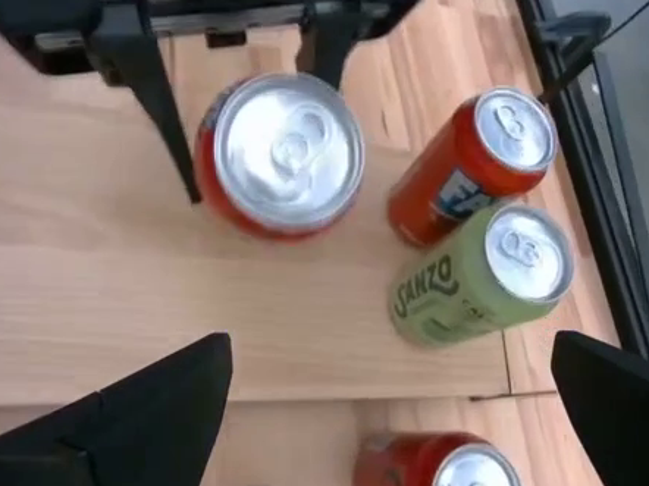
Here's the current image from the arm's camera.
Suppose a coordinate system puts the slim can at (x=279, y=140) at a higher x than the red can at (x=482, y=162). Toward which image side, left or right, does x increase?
left
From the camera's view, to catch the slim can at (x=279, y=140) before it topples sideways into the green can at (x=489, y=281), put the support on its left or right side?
right
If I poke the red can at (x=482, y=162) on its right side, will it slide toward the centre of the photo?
yes
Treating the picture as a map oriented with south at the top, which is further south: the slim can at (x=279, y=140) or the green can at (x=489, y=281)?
the slim can
